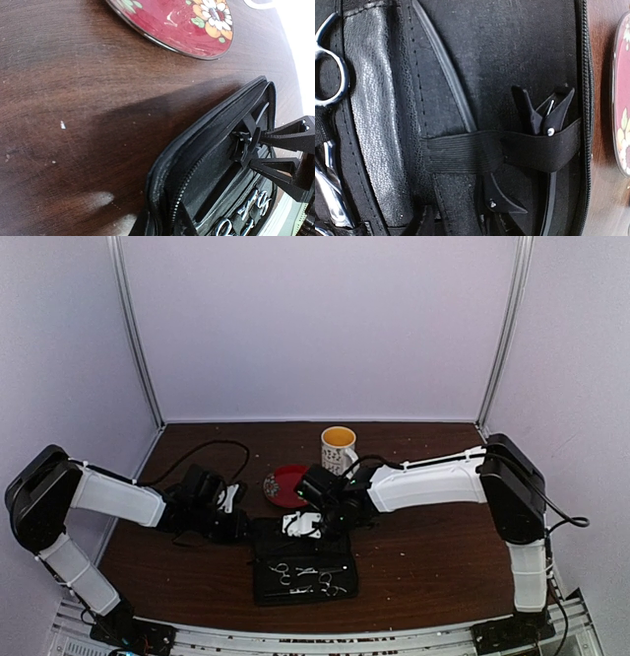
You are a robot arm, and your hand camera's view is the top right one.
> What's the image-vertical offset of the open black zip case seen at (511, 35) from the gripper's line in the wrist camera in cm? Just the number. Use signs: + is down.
-8.7
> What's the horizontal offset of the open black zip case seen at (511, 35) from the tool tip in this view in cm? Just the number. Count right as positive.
2.6
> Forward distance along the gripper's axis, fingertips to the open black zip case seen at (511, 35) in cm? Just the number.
3.7
